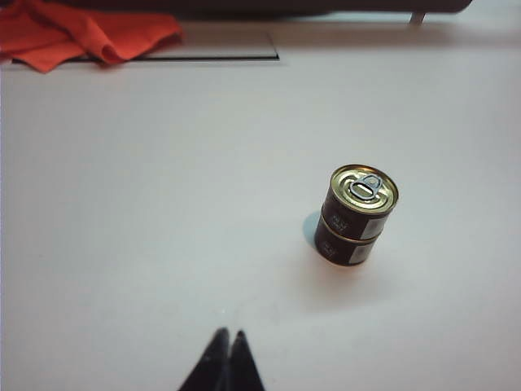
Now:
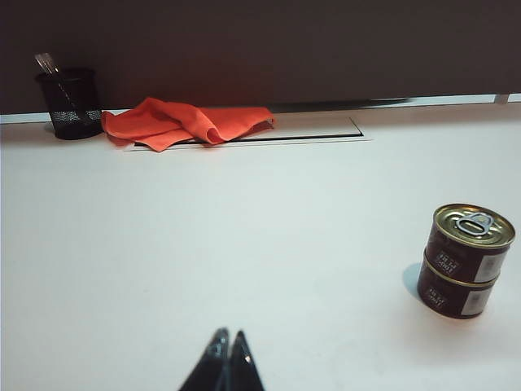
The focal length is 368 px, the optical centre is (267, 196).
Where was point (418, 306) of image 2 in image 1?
[313, 255]
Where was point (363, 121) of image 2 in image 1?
[280, 39]
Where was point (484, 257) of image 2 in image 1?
[369, 220]
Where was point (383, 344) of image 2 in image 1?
[279, 295]
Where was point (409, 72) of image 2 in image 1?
out of view
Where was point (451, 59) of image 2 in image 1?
out of view
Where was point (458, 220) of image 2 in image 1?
[352, 182]
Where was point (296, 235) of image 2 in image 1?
[204, 183]
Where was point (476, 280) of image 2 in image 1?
[362, 238]
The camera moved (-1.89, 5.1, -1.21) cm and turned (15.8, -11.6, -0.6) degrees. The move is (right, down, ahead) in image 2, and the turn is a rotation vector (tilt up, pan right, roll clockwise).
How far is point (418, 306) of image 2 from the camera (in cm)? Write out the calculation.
Match in image 1: (313, 255)
Lens distortion: small
With the camera's turn undone = (313, 255) rotated by (-15.8, 11.6, 0.6) degrees = (399, 374)
Parallax in y = 374 - 306 = 68 px
Pixels from centre = 374 - 196 = 178 px
Depth = (focal length × move down - pixels from centre × move ahead) / parallax = (368 × 5.1 - 178 × (-1.21)) / 68 = (1876.8 - (-215.38)) / 68 = 2092.18 / 68 = 30.8 cm
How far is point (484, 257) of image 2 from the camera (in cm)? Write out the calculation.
Match in image 1: (369, 220)
Lens distortion: small
With the camera's turn undone = (369, 220) rotated by (-15.8, 11.6, 0.6) degrees = (464, 335)
Parallax in y = 335 - 257 = 78 px
Pixels from centre = 335 - 196 = 139 px
Depth = (focal length × move down - pixels from centre × move ahead) / parallax = (368 × 5.1 - 139 × (-1.21)) / 78 = (1876.8 - (-168.19)) / 78 = 2044.99 / 78 = 26.2 cm
